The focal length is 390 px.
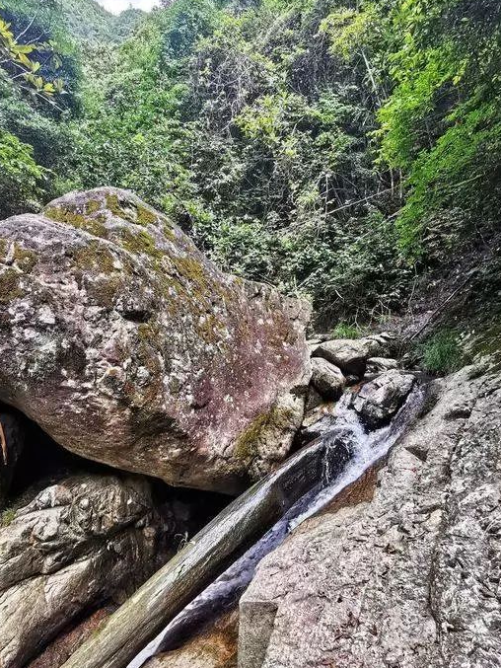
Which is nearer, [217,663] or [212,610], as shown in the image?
[217,663]

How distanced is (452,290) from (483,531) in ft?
20.6

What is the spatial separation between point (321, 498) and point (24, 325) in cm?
391

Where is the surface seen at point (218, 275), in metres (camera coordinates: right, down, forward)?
(-0.53, -0.87, 5.97)

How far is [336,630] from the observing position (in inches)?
83.5

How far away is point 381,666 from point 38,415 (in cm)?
346

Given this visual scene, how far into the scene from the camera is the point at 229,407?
4967 millimetres

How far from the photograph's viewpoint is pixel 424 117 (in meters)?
7.57

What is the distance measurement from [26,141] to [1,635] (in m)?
11.1

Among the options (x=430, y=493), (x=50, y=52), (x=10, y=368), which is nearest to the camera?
(x=430, y=493)

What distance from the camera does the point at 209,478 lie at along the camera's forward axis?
4610mm

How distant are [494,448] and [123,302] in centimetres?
355

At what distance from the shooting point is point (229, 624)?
11.0ft

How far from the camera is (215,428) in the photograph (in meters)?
4.66

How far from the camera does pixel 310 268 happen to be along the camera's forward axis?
11149 millimetres

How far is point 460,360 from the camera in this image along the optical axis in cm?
566

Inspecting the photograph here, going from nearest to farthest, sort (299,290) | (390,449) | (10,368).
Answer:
(10,368) → (390,449) → (299,290)

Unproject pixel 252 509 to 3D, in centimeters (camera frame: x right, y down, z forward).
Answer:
(0, 199, 425)

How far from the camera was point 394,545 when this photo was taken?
8.49 feet

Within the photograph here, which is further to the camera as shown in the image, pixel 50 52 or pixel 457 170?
pixel 50 52

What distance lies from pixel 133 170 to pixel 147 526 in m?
9.54

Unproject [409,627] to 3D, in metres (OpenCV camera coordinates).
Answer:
(0.81, 1.52, 1.98)
